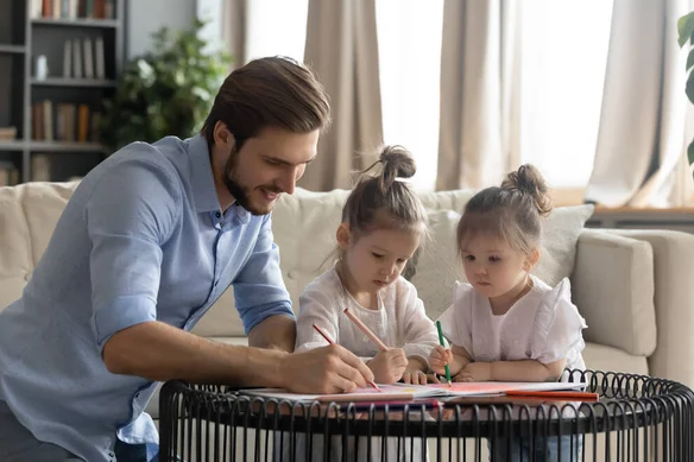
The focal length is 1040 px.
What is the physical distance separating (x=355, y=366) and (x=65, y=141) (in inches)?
197

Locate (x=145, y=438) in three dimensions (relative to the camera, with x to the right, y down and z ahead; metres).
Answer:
(-0.36, 0.37, 1.86)

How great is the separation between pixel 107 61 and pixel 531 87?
8.94 feet

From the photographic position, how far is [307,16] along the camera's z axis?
5.33 m

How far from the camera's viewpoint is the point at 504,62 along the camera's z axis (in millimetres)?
4711

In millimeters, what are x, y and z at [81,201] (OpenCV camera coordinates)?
(-424, -47, 1663)

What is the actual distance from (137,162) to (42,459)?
0.50 m

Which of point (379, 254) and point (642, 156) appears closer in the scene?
point (379, 254)

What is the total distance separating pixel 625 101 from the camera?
442 centimetres

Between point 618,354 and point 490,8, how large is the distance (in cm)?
216

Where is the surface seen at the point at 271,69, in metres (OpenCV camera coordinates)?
(-0.12, -0.26, 1.70)

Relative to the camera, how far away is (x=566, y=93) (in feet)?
15.4

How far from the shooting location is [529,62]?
15.6 feet

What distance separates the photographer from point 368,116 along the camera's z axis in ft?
16.6

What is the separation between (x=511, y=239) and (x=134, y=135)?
4.27 meters

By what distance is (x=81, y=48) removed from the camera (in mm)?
6195

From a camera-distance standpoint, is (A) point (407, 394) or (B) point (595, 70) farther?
(B) point (595, 70)

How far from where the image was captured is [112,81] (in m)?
6.14

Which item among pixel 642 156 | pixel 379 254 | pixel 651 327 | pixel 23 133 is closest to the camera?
pixel 379 254

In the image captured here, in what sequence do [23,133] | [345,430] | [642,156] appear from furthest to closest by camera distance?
[23,133] → [642,156] → [345,430]

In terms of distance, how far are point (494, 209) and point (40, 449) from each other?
844 mm

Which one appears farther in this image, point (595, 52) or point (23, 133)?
point (23, 133)

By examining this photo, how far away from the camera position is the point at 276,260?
2.00m
